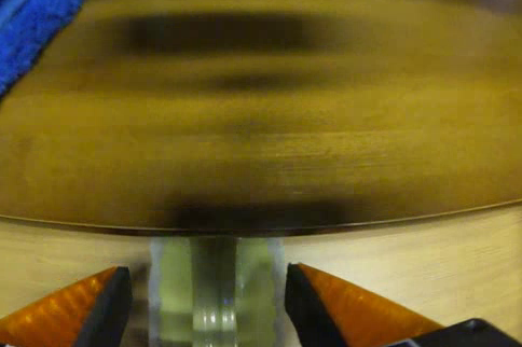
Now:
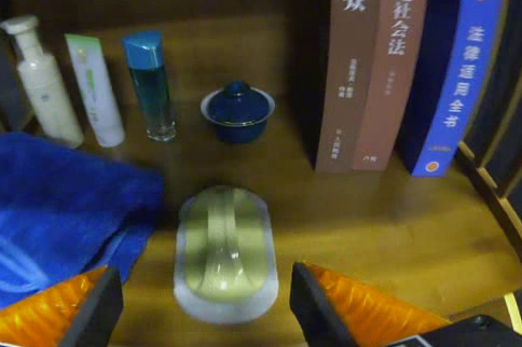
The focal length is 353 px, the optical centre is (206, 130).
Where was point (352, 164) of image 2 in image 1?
out of view
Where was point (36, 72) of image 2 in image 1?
out of view
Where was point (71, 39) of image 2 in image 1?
out of view
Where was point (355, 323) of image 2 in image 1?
on the gripper
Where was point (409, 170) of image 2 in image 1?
out of view
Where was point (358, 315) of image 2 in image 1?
on the gripper
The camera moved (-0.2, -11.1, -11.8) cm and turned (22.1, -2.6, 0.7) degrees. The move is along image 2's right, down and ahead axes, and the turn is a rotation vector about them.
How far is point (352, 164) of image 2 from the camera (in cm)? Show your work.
In image 1: out of view, so can't triangulate
Depth ≈ 31.8 cm
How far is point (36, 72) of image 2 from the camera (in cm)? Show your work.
In image 1: out of view, so can't triangulate
Depth ≈ 34.3 cm
